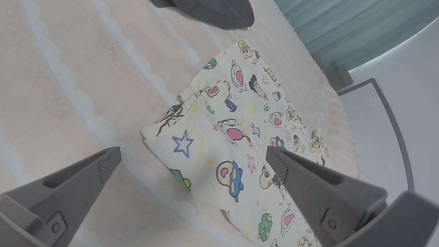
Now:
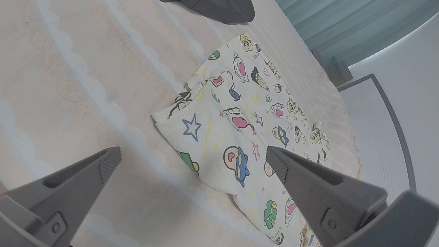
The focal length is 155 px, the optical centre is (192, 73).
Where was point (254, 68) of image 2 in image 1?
[253, 76]
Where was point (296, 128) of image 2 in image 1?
[295, 136]
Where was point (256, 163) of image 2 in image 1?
[251, 176]
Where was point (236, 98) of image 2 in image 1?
[232, 109]
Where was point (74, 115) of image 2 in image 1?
[60, 130]
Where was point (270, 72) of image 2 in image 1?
[269, 79]
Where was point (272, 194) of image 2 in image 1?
[268, 207]
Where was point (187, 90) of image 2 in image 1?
[180, 102]
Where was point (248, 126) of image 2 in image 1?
[244, 138]
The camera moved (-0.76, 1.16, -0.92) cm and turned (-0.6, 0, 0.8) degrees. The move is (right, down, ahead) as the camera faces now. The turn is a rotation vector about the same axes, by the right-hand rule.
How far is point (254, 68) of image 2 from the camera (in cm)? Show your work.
In image 1: (253, 76)
Lens distortion: small
With the camera's turn undone = (253, 76) rotated by (0.6, 0, -0.8) degrees = (253, 74)
Shift in y = 74 - 68 = 6 px, too small to triangulate
Estimated depth ≈ 31.5 cm
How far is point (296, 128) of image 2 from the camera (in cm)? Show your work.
In image 1: (295, 136)
Lens distortion: too large to triangulate
Estimated depth ≈ 33.6 cm
